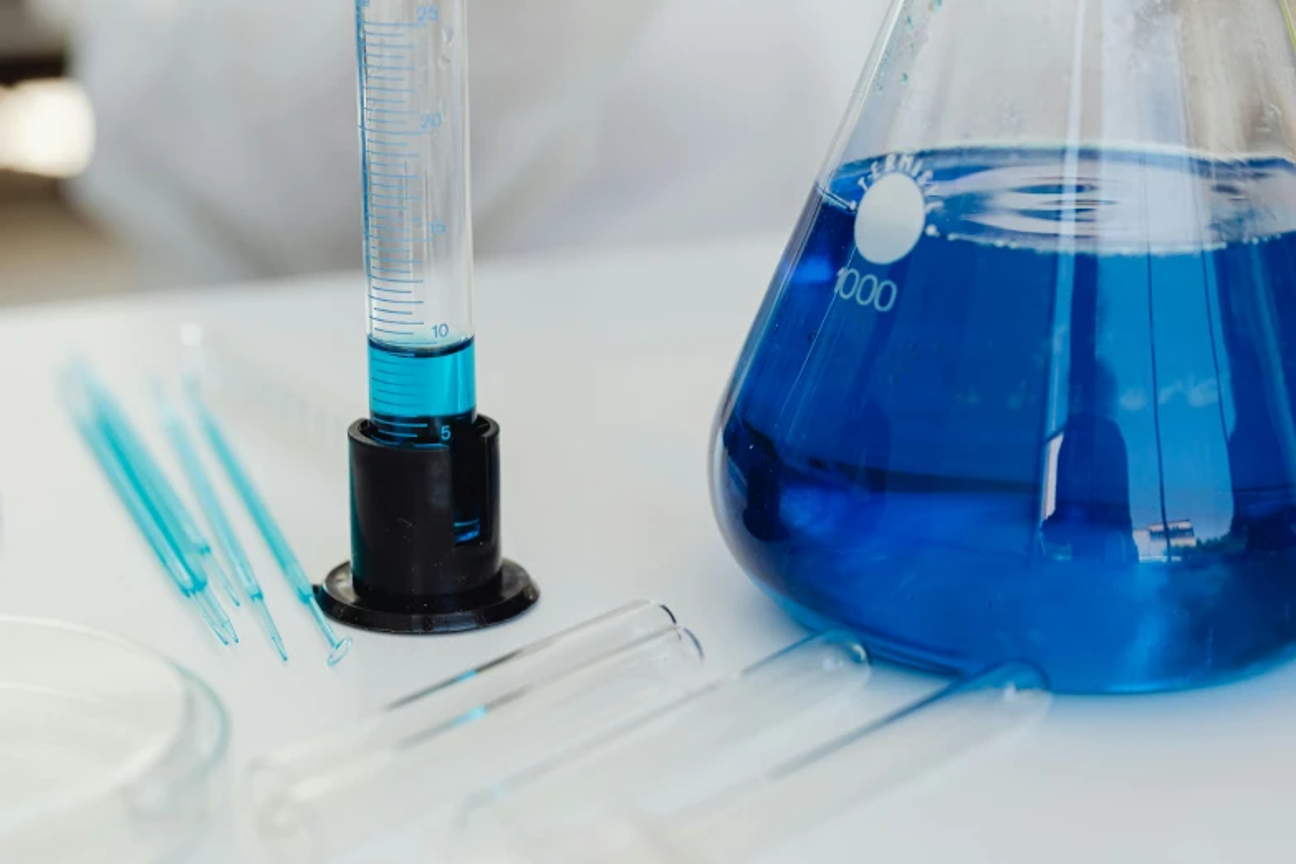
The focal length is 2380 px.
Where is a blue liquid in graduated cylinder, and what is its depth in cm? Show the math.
Position in the image: (421, 393)
Edges: (369, 406), (475, 378)
Apparent size = √((475 - 369)² + (406 - 378)²) = 110 px
Real size ≈ 2.1 cm
Distance = focal length × real size / apparent size = 2380 × 2.1 / 110 = 45.4 cm
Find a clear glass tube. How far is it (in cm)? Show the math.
Position in the image: (755, 783)
Edges: (462, 858), (1048, 704)
Apparent size = √((1048 - 462)² + (858 - 704)²) = 606 px
Real size ≈ 9.8 cm
Distance = focal length × real size / apparent size = 2380 × 9.8 / 606 = 38.5 cm
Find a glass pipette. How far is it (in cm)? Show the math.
Position in the image: (265, 523)
Edges: (189, 384), (341, 659)
Apparent size = √((341 - 189)² + (659 - 384)²) = 314 px
Real size ≈ 6.5 cm
Distance = focal length × real size / apparent size = 2380 × 6.5 / 314 = 49.3 cm
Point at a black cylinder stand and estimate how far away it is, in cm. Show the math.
Position in the image: (426, 538)
Edges: (419, 633), (434, 447)
Apparent size = √((434 - 419)² + (633 - 447)²) = 187 px
Real size ≈ 3.5 cm
Distance = focal length × real size / apparent size = 2380 × 3.5 / 187 = 44.5 cm
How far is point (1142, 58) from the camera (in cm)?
40.6
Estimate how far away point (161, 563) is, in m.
0.47
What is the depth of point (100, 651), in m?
0.41
